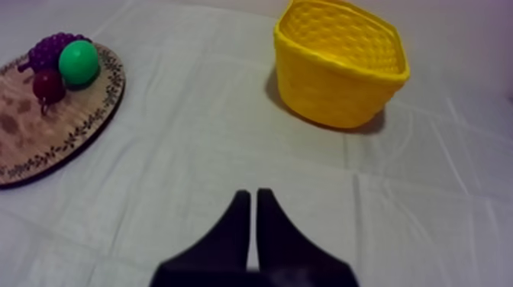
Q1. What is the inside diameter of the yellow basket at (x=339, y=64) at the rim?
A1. 20.6 cm.

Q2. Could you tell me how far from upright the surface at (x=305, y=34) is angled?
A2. 16 degrees.

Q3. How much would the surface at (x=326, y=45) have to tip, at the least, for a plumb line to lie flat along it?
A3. 24 degrees.

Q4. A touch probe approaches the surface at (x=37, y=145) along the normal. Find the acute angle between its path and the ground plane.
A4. 82 degrees.

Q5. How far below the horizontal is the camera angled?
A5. 48 degrees.

